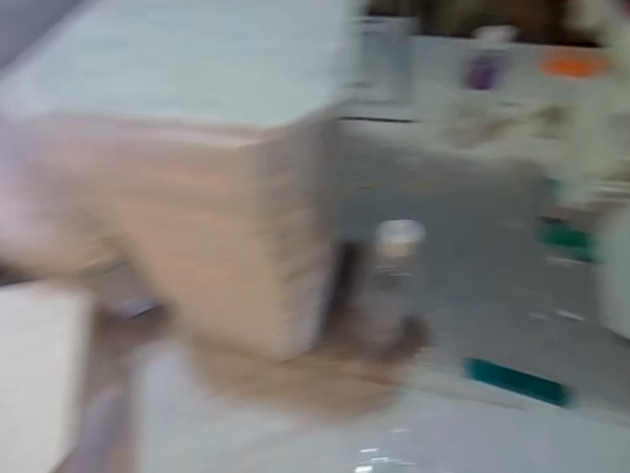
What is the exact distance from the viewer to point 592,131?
0.698 m

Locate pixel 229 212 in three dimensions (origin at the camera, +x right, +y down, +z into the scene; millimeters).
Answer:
(-60, -17, 278)

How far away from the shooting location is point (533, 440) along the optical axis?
0.483 metres

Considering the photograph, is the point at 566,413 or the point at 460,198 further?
the point at 460,198

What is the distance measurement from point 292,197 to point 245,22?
0.138m

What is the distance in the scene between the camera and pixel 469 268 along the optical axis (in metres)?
0.688

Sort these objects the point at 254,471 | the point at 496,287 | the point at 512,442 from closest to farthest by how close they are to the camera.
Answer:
the point at 254,471
the point at 512,442
the point at 496,287

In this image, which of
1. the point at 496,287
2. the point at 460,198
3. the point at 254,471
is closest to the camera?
the point at 254,471

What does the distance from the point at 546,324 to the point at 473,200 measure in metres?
0.227

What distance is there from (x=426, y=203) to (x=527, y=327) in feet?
0.917

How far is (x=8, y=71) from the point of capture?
238 millimetres

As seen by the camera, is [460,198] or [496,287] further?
[460,198]

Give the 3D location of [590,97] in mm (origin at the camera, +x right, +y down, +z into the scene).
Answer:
(456, -231, 702)

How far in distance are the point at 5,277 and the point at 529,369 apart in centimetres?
74.2

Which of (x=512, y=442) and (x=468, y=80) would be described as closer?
(x=512, y=442)

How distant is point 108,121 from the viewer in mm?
220

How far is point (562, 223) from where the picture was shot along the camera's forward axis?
2.218 feet

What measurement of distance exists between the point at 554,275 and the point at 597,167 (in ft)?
0.726

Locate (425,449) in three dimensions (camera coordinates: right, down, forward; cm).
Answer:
(12.2, 23.7, 46.1)

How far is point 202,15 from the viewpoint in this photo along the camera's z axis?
0.981ft

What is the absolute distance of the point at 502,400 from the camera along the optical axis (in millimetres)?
504

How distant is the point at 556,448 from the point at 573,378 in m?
0.111

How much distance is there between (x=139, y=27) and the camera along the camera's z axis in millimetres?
278
